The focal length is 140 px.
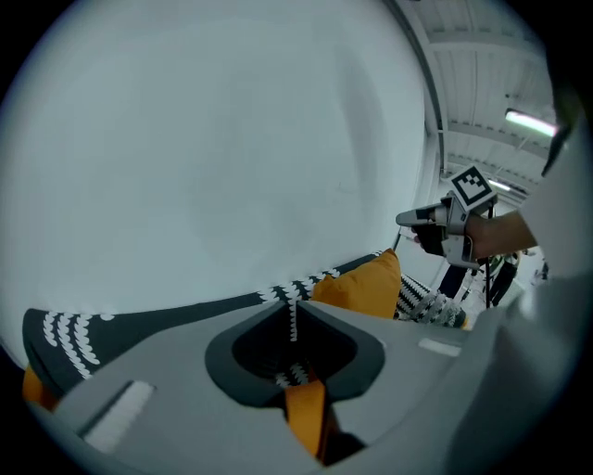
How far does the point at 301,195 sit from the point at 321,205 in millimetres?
76

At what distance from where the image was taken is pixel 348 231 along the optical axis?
510mm

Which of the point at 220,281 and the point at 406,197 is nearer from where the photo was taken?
the point at 220,281

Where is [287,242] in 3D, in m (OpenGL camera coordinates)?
(-0.022, -0.014, -0.355)

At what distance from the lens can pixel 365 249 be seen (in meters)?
0.66

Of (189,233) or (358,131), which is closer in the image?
(189,233)

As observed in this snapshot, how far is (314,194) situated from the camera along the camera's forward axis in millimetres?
354

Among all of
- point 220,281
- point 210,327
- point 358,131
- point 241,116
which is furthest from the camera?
point 358,131

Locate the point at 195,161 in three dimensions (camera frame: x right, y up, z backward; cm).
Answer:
(-16.6, 12.5, -18.6)

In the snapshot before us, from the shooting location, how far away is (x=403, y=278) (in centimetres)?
69.7

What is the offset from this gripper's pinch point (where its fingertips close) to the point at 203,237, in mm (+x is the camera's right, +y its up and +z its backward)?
(-182, 52, -124)

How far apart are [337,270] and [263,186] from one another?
0.41 m

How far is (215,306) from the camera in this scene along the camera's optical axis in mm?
254

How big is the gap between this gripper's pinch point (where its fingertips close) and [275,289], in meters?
0.27

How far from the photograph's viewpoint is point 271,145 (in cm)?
24.8

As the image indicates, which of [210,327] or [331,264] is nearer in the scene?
[210,327]

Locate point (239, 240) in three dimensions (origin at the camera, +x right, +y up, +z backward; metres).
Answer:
(-0.118, -0.008, -0.279)

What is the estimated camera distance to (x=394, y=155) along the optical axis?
0.56 m

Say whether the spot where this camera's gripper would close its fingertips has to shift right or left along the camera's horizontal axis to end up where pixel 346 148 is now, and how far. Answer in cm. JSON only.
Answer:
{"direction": "right", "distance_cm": 14.0}

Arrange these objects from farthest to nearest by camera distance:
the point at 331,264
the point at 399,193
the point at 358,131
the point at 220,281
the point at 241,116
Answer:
the point at 399,193 → the point at 331,264 → the point at 358,131 → the point at 220,281 → the point at 241,116

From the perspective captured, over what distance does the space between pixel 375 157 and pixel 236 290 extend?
65.6 centimetres

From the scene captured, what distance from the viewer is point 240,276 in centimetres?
30.4

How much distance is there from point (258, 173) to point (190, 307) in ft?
1.01

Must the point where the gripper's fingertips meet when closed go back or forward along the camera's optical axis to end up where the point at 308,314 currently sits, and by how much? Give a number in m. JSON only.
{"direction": "back", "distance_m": 0.022}

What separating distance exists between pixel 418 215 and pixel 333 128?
0.30 meters

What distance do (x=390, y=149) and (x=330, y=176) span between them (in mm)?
452

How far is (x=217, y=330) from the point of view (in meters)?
0.06
